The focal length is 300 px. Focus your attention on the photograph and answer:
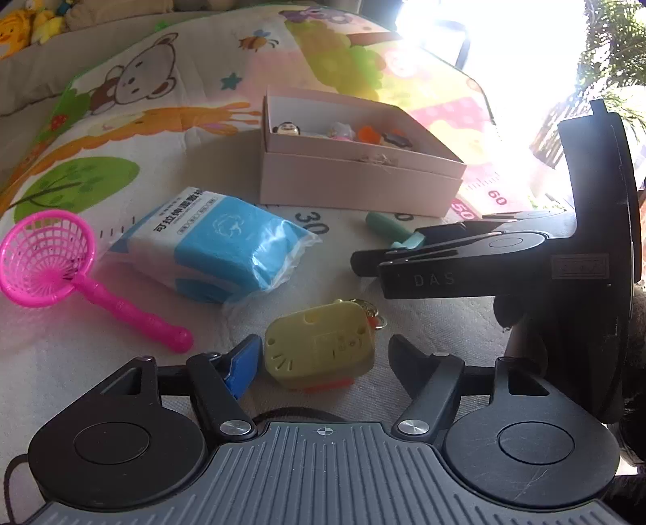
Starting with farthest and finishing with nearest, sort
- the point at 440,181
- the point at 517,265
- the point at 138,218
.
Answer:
1. the point at 440,181
2. the point at 138,218
3. the point at 517,265

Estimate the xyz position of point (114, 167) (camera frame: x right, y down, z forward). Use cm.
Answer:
(-23.8, -11.4, 27.1)

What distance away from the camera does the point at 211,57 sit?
0.491 metres

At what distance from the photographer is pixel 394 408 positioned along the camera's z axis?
158 millimetres

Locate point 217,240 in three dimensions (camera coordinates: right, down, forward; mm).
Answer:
(-59, -15, 160)

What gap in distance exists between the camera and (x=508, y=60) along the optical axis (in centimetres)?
168.8

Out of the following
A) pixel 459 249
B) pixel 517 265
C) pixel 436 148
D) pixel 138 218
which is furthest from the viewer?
pixel 436 148

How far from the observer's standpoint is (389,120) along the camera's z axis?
0.409 metres

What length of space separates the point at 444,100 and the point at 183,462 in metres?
0.646

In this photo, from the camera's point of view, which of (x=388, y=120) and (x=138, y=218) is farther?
(x=388, y=120)

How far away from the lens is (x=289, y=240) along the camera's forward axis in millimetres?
191

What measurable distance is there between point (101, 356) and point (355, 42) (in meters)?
0.662

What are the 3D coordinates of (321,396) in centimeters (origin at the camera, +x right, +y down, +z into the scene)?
(-0.1, 7.1, 15.7)

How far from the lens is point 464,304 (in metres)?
0.229

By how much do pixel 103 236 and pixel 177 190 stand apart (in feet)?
0.285

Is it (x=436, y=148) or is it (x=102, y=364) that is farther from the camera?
(x=436, y=148)

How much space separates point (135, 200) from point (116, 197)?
0.025 m

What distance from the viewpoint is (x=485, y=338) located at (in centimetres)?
20.7

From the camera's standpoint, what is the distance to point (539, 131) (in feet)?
4.563

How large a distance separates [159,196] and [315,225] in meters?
0.151

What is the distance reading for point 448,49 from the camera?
2.295 metres

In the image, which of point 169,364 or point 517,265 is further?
point 169,364

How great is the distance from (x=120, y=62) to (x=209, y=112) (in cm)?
42.1
